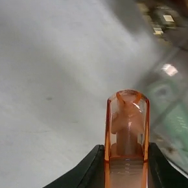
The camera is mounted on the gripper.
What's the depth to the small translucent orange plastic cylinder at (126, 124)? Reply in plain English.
The depth is 13.7cm.
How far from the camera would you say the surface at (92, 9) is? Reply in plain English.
The surface at (92, 9) sits about 21.2cm away.
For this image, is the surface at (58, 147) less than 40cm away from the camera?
yes
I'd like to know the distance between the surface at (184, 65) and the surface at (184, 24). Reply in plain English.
That's roughly 6.6cm.
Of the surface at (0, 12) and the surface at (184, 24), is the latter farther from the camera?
no
